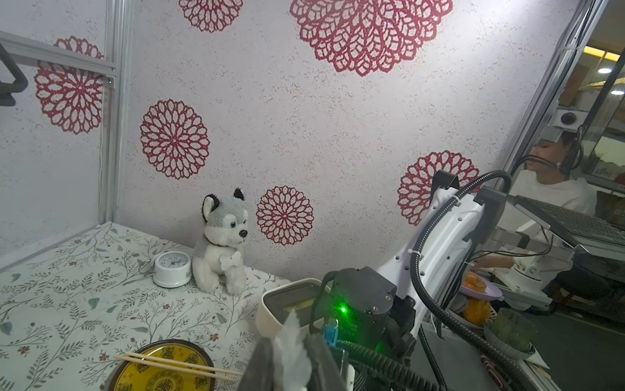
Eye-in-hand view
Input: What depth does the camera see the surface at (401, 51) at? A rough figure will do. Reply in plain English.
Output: Approximately 63cm.
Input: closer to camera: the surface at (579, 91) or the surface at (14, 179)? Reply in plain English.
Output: The surface at (14, 179) is nearer.
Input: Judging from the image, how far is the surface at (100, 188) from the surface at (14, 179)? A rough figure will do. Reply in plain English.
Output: About 22cm, straight-line.
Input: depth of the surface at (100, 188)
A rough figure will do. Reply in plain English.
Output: Approximately 71cm.
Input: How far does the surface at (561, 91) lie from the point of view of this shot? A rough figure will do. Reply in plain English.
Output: Around 62cm.
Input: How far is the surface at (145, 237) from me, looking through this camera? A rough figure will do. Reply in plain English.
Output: It's about 74cm away.
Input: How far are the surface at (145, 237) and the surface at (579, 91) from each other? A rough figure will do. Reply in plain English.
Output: Around 114cm, point to point.
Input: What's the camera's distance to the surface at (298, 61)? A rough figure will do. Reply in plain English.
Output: 65cm or so.
